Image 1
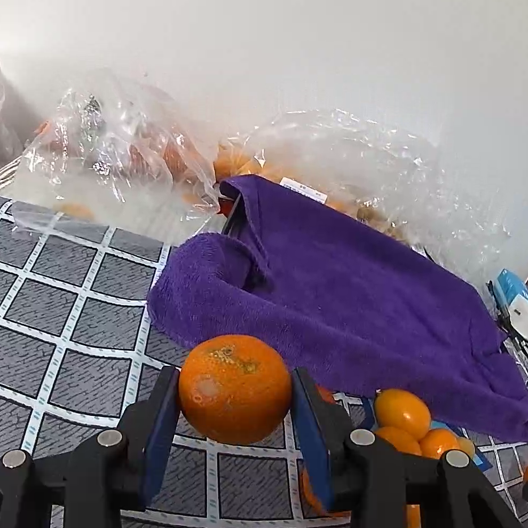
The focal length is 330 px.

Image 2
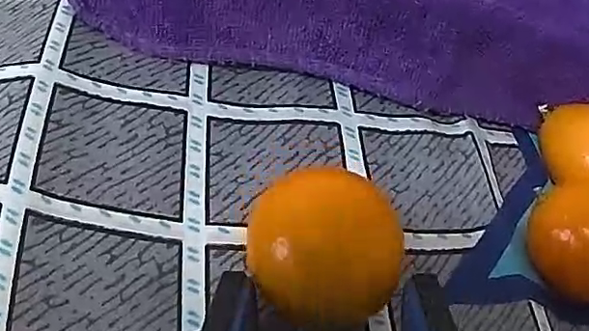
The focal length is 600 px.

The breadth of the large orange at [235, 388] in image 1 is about 38 mm.
